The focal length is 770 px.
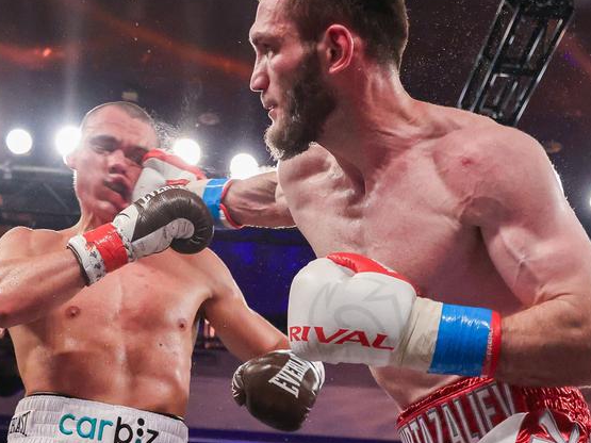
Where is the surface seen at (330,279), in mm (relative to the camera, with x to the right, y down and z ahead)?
(63, 105, 1398)

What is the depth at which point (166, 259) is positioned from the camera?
9.08 feet

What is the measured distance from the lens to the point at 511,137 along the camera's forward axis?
1.52 m

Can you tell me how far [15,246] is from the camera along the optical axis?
259cm

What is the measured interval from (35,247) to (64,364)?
0.47 meters

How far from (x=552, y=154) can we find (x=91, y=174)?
15.6 ft

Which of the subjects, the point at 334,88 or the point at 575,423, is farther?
the point at 334,88

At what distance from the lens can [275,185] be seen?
7.27ft

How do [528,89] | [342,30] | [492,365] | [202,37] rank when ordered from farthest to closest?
[202,37], [528,89], [342,30], [492,365]

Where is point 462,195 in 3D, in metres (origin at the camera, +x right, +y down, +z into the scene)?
(0.33, -0.05, 1.52)

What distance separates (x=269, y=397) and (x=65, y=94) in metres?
4.89

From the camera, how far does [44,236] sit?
106 inches

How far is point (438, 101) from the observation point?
6.07 meters

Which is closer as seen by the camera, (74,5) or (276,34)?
(276,34)

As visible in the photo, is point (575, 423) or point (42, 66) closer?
point (575, 423)

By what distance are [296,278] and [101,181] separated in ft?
5.56

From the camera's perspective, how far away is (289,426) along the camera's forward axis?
198 cm

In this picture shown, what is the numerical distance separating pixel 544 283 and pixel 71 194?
16.7ft

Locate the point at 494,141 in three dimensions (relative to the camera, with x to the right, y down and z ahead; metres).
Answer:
(0.39, -0.16, 1.52)

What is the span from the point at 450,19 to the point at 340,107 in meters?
3.89

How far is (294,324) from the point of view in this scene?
4.63 feet

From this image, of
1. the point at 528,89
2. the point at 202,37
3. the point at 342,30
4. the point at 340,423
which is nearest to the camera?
the point at 342,30

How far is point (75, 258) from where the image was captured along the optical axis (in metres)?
2.27
